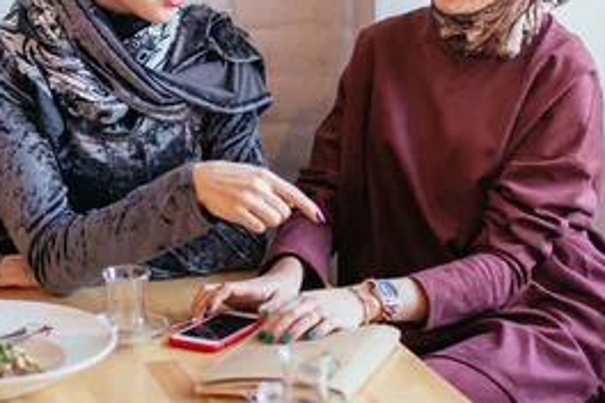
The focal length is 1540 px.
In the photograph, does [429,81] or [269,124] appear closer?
[429,81]

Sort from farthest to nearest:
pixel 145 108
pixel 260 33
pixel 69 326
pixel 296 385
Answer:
1. pixel 260 33
2. pixel 145 108
3. pixel 69 326
4. pixel 296 385

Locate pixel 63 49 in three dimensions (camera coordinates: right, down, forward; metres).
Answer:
(-0.35, -0.22, 2.25)

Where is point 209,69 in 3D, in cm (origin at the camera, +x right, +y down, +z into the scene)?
(-14, -20, 239)

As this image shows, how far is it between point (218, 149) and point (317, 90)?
58cm

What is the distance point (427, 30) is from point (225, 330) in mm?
658

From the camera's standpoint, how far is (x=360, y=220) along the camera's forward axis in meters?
2.43

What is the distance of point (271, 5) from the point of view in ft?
9.39

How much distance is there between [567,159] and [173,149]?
0.59m

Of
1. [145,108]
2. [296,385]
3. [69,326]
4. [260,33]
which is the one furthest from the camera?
[260,33]

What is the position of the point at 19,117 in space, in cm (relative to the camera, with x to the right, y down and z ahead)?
(-41, -12, 223)

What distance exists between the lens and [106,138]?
2.31 metres

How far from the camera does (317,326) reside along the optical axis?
193 centimetres

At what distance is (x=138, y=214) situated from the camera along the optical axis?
205 centimetres

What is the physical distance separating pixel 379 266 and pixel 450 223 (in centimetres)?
15

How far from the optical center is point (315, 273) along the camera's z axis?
2254mm

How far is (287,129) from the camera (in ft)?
9.59

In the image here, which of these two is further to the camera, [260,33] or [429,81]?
[260,33]

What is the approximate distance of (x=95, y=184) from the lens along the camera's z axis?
2320 mm

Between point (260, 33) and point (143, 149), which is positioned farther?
point (260, 33)

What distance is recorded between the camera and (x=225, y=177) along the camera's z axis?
1930mm

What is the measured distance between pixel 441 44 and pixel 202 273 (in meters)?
0.51

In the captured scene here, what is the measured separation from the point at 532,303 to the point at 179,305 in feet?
1.69
